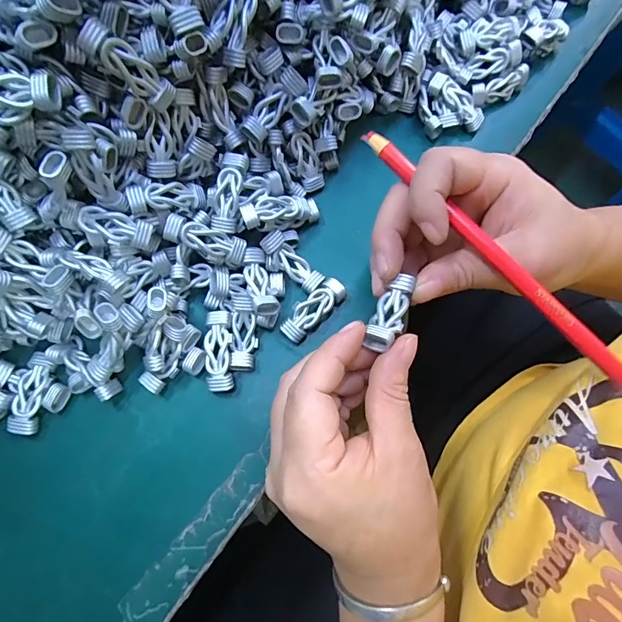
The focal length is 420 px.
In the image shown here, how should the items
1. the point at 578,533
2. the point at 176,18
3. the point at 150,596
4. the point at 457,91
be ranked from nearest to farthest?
the point at 578,533
the point at 176,18
the point at 150,596
the point at 457,91

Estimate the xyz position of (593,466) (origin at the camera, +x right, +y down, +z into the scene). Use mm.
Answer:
(120, 66, 177)

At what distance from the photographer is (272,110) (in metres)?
0.253

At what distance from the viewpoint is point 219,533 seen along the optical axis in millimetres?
225

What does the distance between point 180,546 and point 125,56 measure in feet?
0.808

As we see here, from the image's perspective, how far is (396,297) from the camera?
212 millimetres

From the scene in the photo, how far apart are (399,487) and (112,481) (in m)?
0.162

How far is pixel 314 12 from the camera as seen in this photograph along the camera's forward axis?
0.235m

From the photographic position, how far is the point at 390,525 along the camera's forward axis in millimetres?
165

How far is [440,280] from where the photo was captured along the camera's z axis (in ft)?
0.685

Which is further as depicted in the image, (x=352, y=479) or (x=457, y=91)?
(x=457, y=91)

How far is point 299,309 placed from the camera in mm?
249

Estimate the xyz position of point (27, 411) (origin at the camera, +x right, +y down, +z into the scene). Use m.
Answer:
(-0.157, 0.056, 0.231)

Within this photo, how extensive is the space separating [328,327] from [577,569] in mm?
160

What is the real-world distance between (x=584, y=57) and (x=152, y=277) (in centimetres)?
34.9

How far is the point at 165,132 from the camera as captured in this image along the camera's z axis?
8.92 inches

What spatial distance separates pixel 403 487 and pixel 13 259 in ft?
0.744

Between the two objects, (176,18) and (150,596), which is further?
(150,596)

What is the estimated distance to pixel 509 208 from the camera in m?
0.200

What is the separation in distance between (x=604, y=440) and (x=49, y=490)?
0.282 m

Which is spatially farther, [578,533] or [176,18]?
[176,18]

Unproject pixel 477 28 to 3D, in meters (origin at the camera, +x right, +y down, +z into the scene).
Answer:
(0.111, -0.189, 0.279)

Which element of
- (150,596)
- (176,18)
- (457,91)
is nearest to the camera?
(176,18)
